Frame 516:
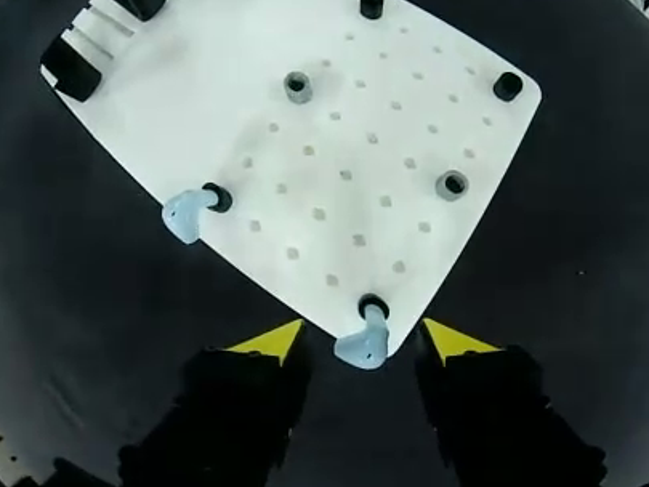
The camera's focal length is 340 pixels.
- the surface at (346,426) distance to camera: 0.146 m
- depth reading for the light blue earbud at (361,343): 0.108 m
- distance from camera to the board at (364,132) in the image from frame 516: 0.143 m
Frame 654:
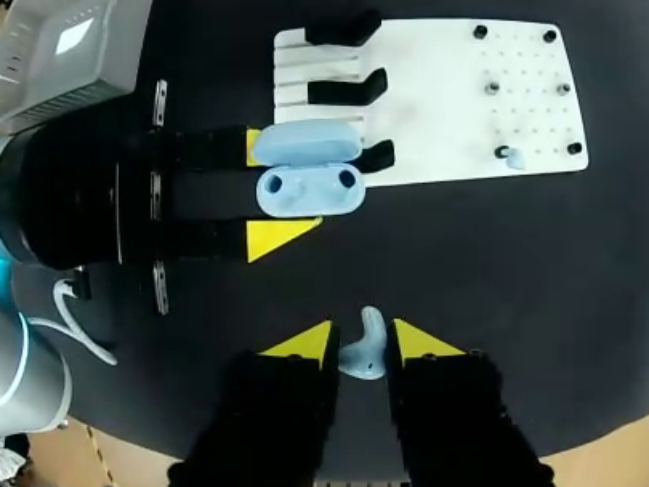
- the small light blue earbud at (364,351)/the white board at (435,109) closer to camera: The small light blue earbud
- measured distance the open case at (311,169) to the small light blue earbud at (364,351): 0.085 m
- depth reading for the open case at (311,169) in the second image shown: 0.150 m
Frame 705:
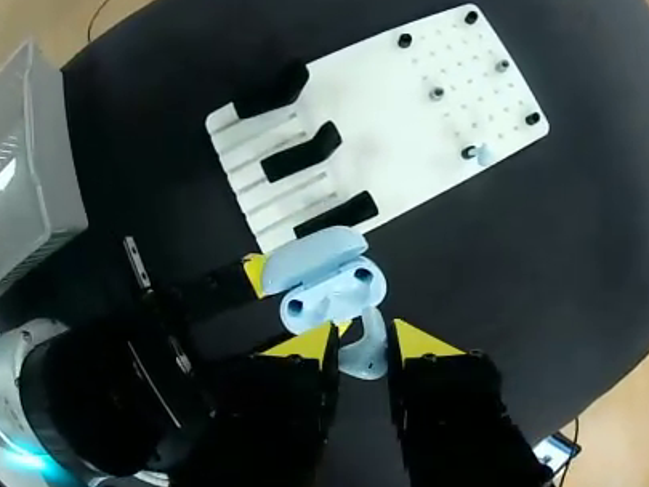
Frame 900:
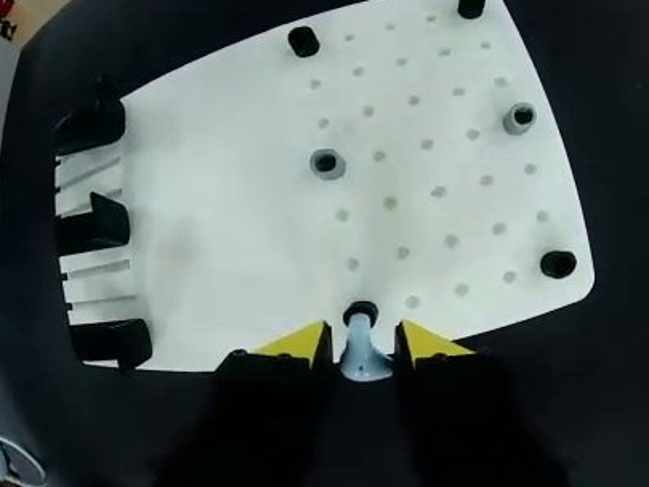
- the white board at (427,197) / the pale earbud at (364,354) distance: 0.067 m
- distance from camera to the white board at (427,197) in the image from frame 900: 0.128 m
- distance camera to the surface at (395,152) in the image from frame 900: 0.130 m
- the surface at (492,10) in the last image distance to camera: 0.116 m
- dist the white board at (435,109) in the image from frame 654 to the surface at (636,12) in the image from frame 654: 0.345 m
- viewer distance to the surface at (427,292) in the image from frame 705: 0.291 m
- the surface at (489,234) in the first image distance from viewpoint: 0.142 m
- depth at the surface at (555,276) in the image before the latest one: 0.283 m
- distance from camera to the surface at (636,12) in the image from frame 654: 0.209 m
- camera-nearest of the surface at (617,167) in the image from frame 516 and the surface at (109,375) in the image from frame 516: The surface at (617,167) in the image from frame 516
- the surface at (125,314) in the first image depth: 0.156 m
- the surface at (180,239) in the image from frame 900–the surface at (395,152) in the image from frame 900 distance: 0.108 m
